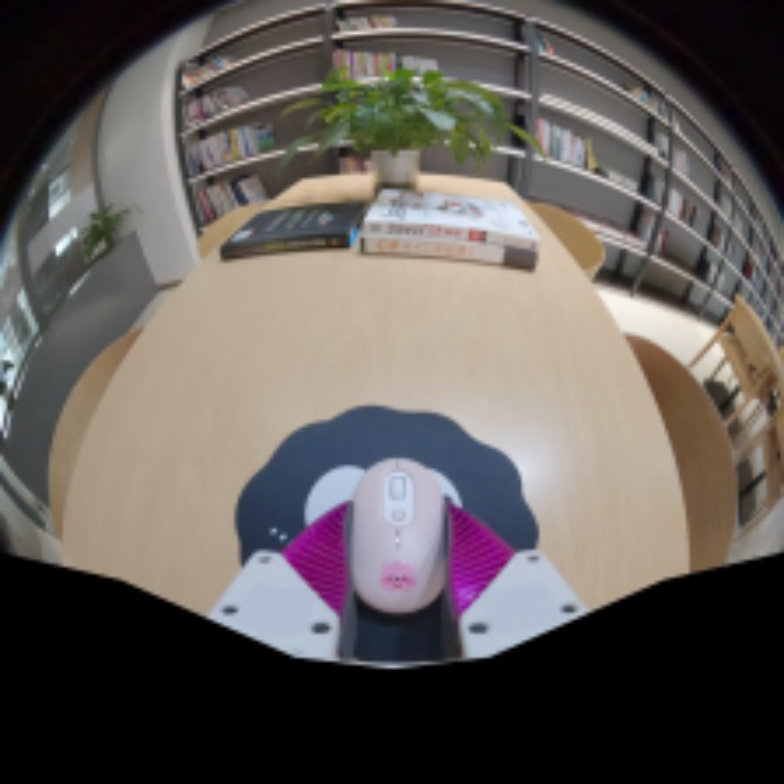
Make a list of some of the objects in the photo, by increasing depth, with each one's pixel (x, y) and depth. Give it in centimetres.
black mouse pad: [271, 509]; 20.2 cm
white book: [407, 215]; 41.3 cm
white book: [369, 243]; 41.5 cm
black book: [316, 225]; 44.9 cm
wooden chair: [582, 243]; 63.7 cm
white book: [253, 190]; 162.0 cm

